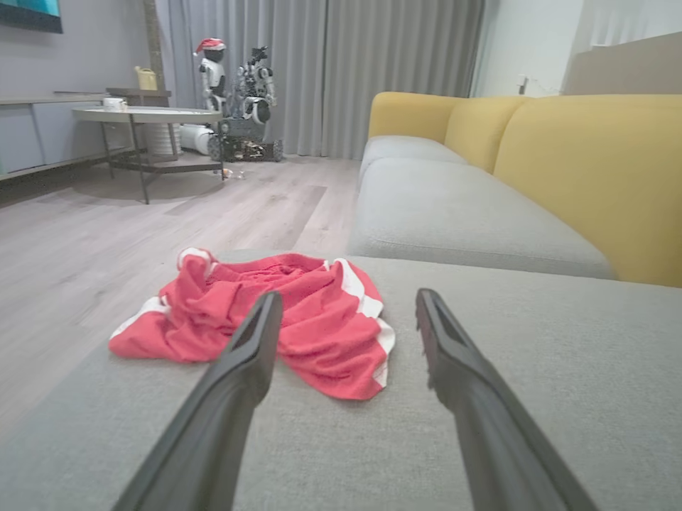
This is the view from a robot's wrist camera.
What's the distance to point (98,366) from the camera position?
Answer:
Approximately 31.2 centimetres.
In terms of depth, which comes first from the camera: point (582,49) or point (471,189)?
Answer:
Pretty sure it's point (471,189).
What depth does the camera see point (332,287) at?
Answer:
Estimated at 37.5 centimetres.
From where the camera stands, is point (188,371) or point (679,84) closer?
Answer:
Point (188,371) is nearer.
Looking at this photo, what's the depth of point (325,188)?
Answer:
The depth is 251.1 centimetres.
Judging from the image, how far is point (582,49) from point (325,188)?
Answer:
Around 161.9 centimetres.
